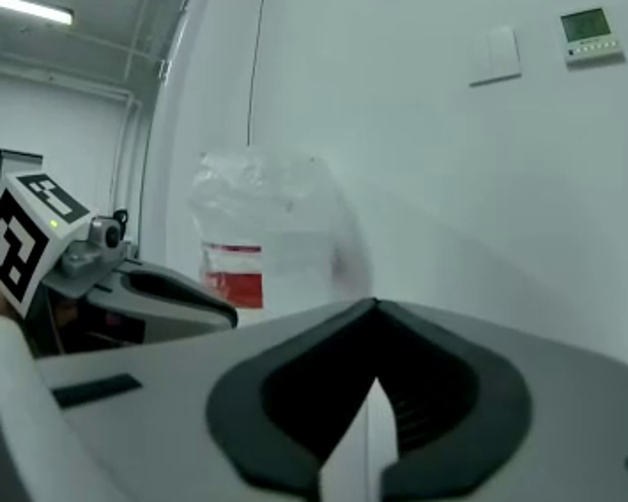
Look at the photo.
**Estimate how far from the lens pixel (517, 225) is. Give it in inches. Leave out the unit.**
11.2

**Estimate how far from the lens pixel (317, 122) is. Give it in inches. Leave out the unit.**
22.6

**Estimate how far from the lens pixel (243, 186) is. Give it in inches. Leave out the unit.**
14.7

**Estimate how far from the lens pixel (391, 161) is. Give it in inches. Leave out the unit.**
16.9

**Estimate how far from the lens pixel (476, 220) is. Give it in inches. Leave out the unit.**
12.9

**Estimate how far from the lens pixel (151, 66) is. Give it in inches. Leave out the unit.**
33.2

